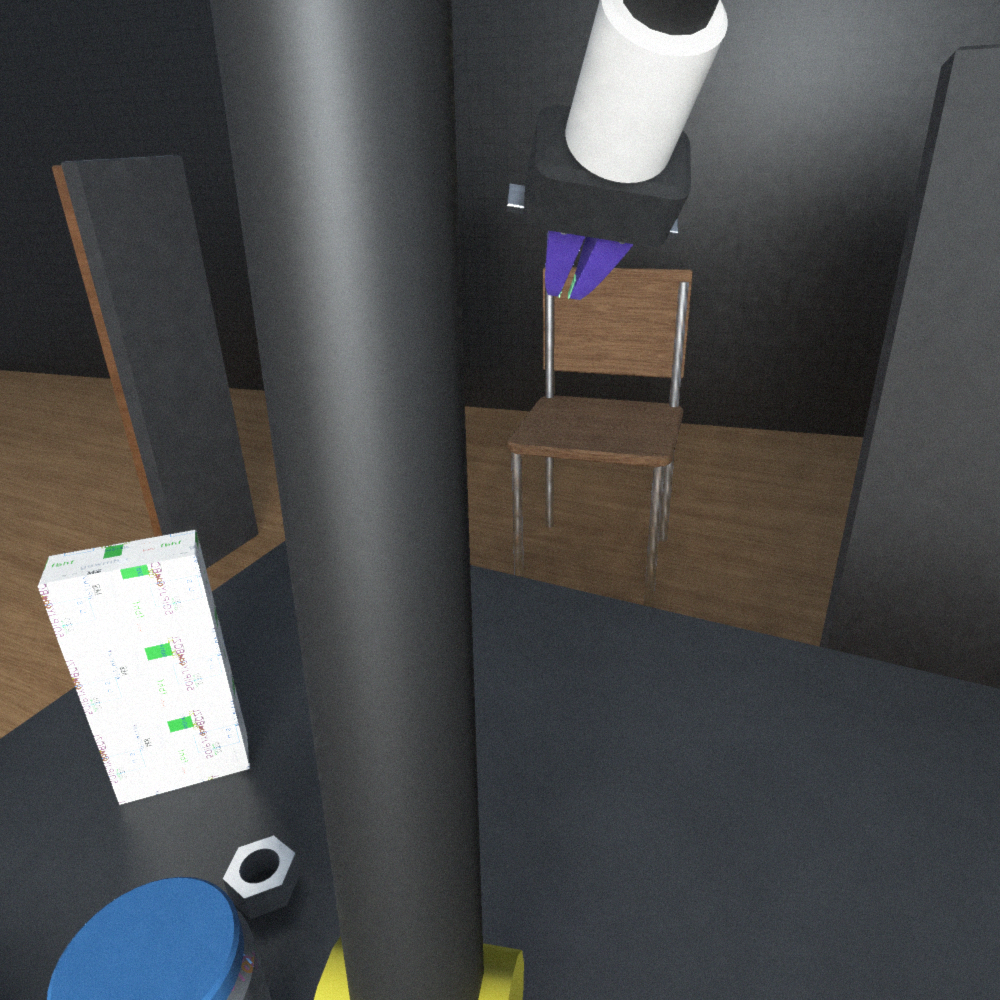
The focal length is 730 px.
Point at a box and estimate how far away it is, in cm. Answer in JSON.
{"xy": [148, 662], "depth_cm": 49.5}
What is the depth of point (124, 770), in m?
0.52
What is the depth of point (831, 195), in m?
2.75
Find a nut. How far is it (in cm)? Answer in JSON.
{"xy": [254, 864], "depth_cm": 47.8}
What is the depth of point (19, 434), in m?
3.43
